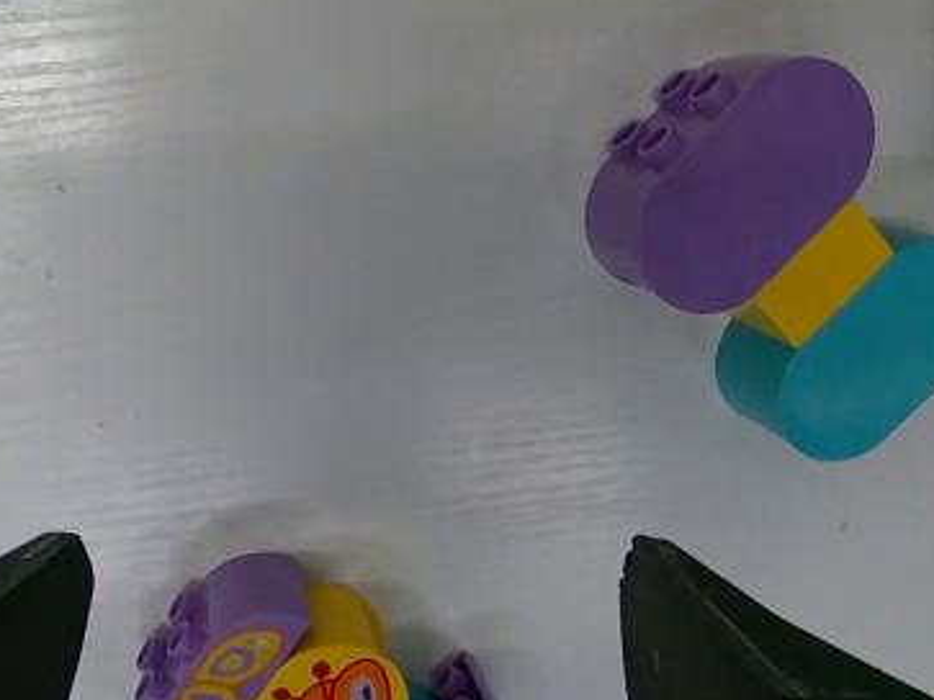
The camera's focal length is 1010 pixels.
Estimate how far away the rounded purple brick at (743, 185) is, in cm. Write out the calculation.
Real size ≈ 4.9 cm
Edges: (656, 96), (802, 245)
Apparent size = √((802 − 656)² + (245 − 96)²) = 209 px
Depth = focal length × real size ÷ apparent size = 1010 × 4.9 ÷ 209 = 23.7 cm
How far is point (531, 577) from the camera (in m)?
0.288
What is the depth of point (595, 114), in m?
0.244
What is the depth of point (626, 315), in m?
0.264
